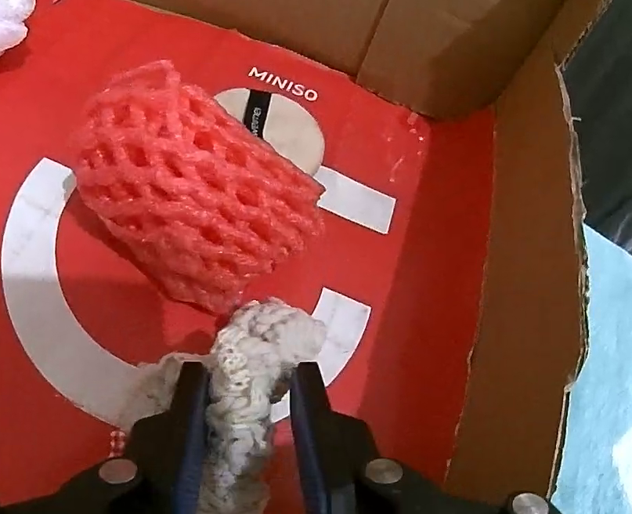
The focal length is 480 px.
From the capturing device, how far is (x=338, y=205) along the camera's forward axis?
19.8 centimetres

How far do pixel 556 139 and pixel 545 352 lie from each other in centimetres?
7.7

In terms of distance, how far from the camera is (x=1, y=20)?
0.152 meters

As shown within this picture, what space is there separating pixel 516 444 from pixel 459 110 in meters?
0.175

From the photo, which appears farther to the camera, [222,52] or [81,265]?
[222,52]

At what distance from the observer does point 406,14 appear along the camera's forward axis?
19.9 cm

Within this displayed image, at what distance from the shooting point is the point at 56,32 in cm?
20.2

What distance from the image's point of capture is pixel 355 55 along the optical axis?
0.226 metres

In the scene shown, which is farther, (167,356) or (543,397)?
(167,356)

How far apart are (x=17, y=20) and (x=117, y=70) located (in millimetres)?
54

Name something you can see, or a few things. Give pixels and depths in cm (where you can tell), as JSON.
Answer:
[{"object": "pink foam net sleeve", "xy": [196, 195]}, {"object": "beige crocheted scrunchie", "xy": [250, 407], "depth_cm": 11.0}]

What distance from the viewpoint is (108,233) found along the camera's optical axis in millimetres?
159

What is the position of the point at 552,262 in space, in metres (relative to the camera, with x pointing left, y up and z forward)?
(-0.067, -0.001, 0.124)

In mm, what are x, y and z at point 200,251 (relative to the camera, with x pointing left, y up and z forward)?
(32, 2, 131)

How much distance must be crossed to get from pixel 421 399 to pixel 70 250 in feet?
0.424

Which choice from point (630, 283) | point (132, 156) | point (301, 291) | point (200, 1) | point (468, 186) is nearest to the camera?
point (132, 156)

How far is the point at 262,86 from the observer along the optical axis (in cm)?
21.9

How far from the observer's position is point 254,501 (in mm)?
106
